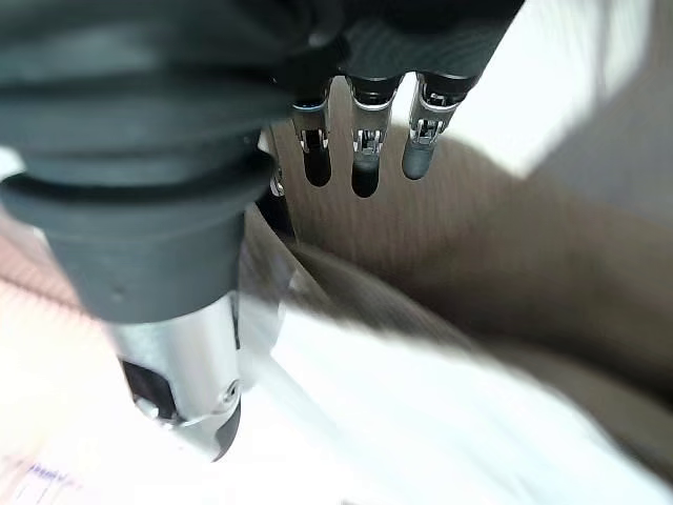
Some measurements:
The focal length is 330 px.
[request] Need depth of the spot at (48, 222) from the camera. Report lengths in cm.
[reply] About 6.1 centimetres.
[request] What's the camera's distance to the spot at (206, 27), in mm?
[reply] About 52 millimetres.
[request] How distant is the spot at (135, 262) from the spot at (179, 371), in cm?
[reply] About 3.7 centimetres.
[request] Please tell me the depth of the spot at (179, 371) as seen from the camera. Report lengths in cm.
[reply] About 9.1 centimetres.
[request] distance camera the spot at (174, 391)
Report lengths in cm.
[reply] About 9.4 centimetres.
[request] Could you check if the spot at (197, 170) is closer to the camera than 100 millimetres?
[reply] Yes.
